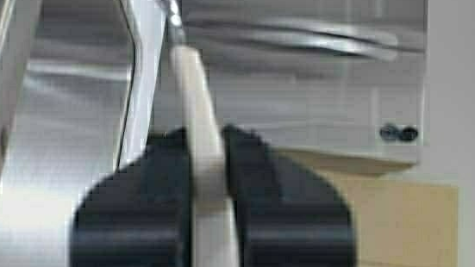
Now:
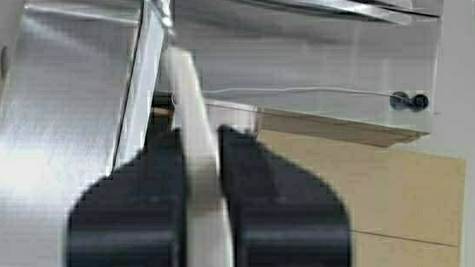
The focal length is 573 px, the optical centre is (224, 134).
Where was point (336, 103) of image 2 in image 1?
[328, 137]
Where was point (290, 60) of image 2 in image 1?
[281, 96]
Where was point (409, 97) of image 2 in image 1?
[399, 130]
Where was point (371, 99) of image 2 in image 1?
[361, 132]
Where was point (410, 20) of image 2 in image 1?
[396, 55]
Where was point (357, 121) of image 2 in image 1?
[349, 154]
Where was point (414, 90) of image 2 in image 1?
[403, 123]
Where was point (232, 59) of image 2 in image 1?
[225, 97]
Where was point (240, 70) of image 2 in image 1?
[233, 107]
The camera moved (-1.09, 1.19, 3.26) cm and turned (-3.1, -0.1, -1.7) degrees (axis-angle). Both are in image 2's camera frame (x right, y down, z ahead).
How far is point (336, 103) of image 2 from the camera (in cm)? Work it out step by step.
Same point in image 1: (328, 137)
Lens distortion: small
Without the rotation = (328, 137) rotated by (3.1, 0.1, 1.7) degrees = (329, 109)
Parallax in x = 329 − 336 = -7 px, too small to triangulate
Depth ≈ 137.2 cm
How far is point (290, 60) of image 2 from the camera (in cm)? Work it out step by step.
Same point in image 1: (281, 96)
Lens distortion: small
Without the rotation = (281, 96) rotated by (3.1, 0.1, 1.7) degrees = (284, 66)
Parallax in x = 284 − 290 = -6 px, too small to triangulate
Depth ≈ 139.1 cm
